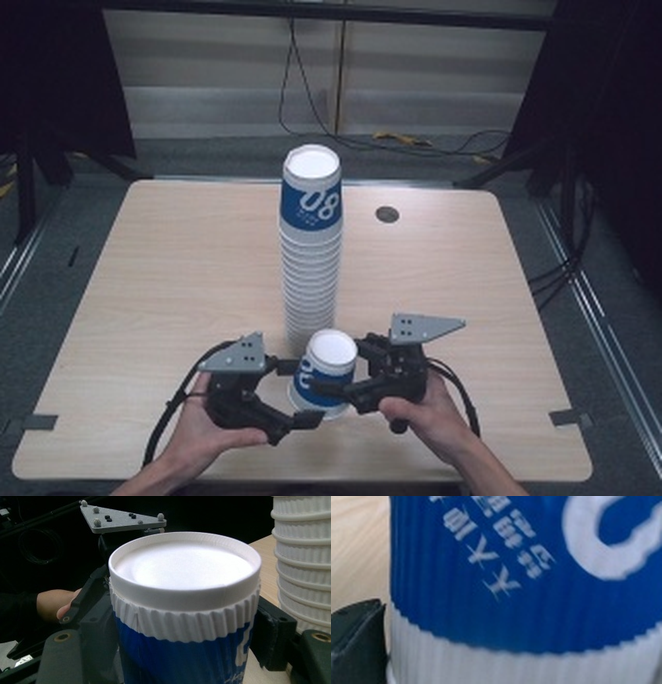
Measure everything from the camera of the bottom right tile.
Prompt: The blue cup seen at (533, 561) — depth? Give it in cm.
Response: The depth is 6.3cm.

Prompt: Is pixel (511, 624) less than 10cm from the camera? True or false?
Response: True

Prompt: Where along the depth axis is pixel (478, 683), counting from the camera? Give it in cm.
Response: Looks like 7.2cm.

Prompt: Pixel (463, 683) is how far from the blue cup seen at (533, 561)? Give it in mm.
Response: Just about 29mm.

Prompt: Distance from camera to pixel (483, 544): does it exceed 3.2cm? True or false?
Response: True

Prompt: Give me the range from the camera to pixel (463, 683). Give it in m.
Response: Looks like 0.074m.

